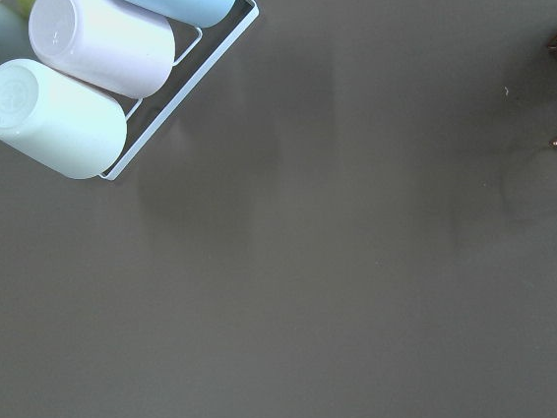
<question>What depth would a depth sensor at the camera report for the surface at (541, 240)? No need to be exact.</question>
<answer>Approximately 39 centimetres</answer>
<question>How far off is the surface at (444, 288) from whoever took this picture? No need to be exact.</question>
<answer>Approximately 40 centimetres</answer>
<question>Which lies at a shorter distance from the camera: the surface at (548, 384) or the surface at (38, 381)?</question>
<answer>The surface at (548, 384)</answer>
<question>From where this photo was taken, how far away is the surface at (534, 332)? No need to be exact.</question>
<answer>Approximately 39 centimetres</answer>
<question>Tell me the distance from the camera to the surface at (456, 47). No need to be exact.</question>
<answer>Approximately 42 centimetres</answer>
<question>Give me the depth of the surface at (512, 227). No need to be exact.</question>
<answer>Approximately 40 centimetres</answer>
